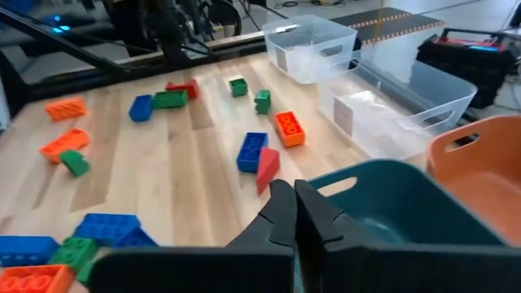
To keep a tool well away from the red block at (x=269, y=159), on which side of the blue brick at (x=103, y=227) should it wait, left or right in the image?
left

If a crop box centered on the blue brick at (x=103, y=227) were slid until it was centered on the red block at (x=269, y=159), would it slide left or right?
right

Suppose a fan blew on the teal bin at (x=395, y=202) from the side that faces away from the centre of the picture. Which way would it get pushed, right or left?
left

